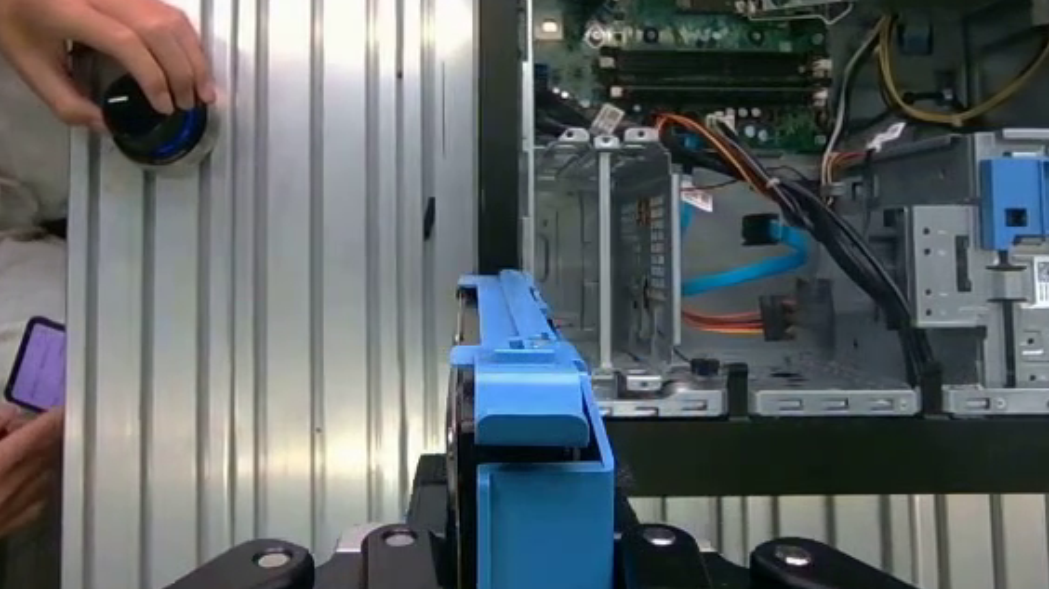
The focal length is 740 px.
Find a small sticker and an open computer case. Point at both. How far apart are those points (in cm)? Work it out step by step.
Small sticker: at (1048, 281), depth ~ 36.1 cm
Open computer case: at (770, 30), depth ~ 51.5 cm
Difference in the image plane ~ 17.7 cm
Depth difference = 51.5 - 36.1 = 15.4 cm
Straight-line distance = sqrt(difference in the image plane**2 + depth difference**2) = sqrt(17.7**2 + 15.4**2) = 23.5 cm
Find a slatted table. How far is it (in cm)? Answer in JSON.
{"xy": [307, 123], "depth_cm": 52.9}
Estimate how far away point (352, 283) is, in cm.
52.2
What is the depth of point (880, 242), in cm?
41.7
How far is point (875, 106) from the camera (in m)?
0.514
